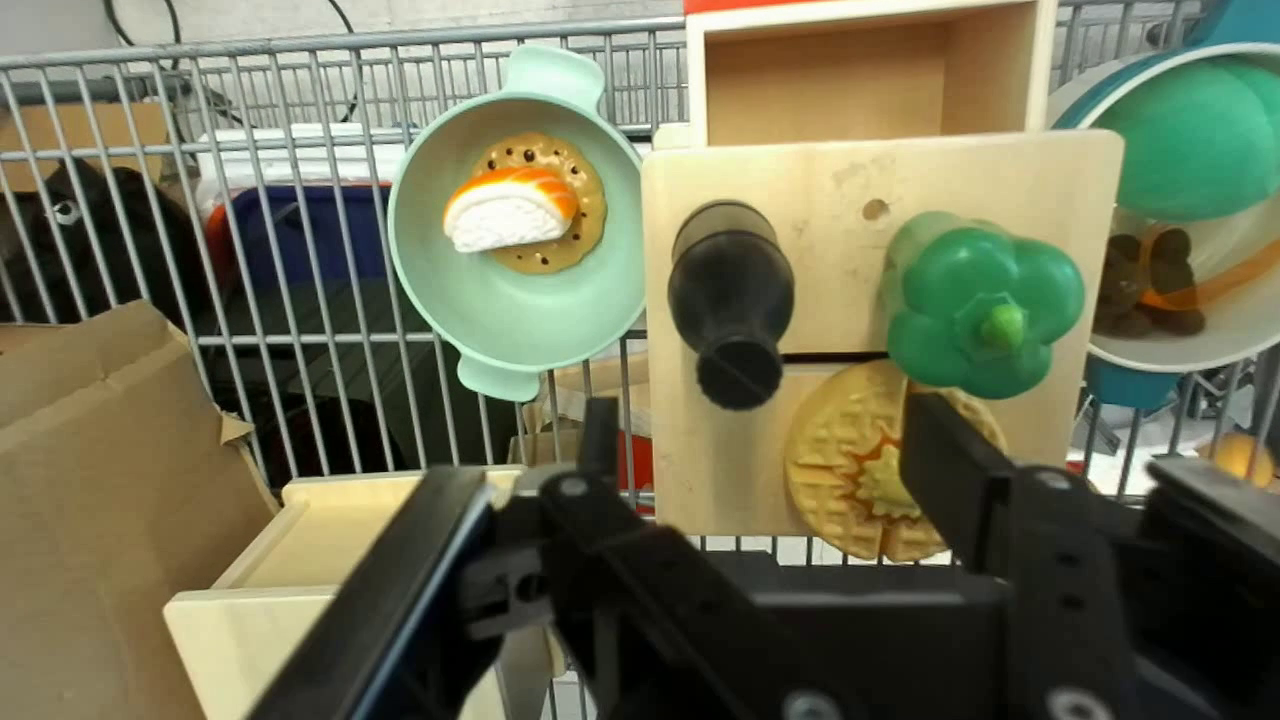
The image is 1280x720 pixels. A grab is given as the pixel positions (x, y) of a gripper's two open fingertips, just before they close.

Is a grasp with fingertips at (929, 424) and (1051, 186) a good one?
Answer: Yes

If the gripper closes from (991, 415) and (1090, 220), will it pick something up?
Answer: Yes

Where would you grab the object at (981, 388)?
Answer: [[858, 288], [1095, 326]]

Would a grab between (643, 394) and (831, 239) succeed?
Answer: Yes

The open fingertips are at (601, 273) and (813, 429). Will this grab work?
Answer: Yes

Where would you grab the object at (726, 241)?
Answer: [[641, 311], [830, 300]]

